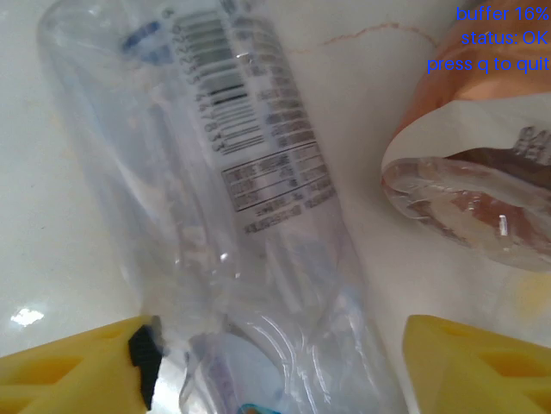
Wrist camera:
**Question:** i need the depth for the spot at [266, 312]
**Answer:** Roughly 11.9 centimeters from the viewpoint.

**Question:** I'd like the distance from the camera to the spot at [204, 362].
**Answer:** 11.7 centimeters.

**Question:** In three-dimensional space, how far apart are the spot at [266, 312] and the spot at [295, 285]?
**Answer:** Looks like 1.4 centimeters.

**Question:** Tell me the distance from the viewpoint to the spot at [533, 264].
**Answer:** I'd say 9.5 centimeters.

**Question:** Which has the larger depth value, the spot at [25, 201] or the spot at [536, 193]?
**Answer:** I'd go with the spot at [25, 201].

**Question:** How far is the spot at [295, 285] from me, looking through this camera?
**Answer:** 12.0 centimeters from the camera.

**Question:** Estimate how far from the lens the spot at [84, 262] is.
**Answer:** I'd estimate 11.2 centimeters.

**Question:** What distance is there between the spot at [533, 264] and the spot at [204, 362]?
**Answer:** Best guess: 10.7 centimeters.

